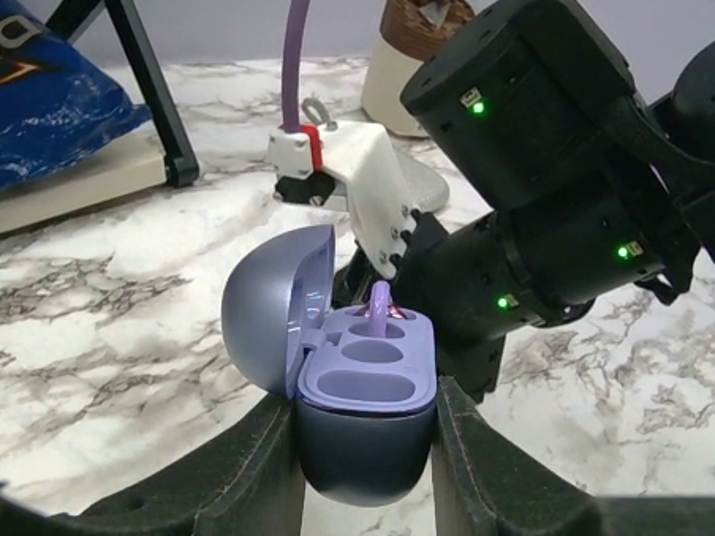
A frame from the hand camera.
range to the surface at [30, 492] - 30.7 centimeters
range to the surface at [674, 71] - 72.0 centimeters
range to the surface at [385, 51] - 65.3 centimeters
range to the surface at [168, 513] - 7.0 centimeters
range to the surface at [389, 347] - 13.8 centimeters
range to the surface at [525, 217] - 26.2 centimeters
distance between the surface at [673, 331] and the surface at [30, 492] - 50.1 centimeters
